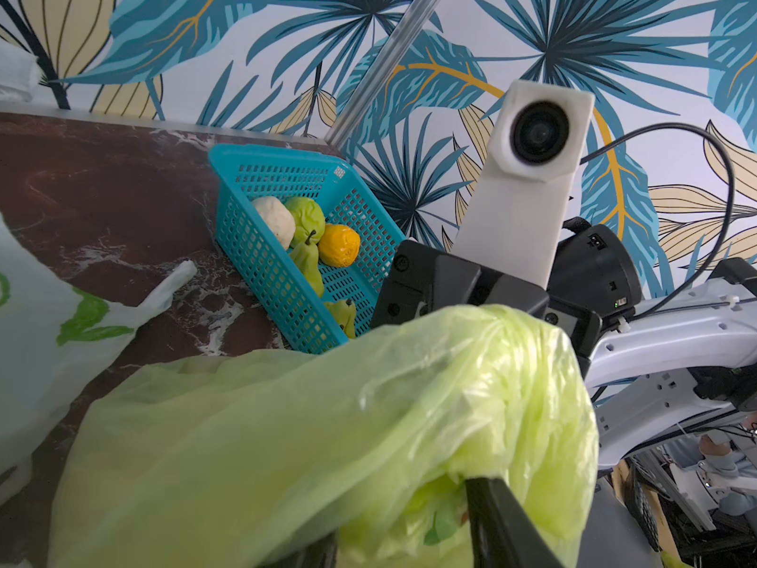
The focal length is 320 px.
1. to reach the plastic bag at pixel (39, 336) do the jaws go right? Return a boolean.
false
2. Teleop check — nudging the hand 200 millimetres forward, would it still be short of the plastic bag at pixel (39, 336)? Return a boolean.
false
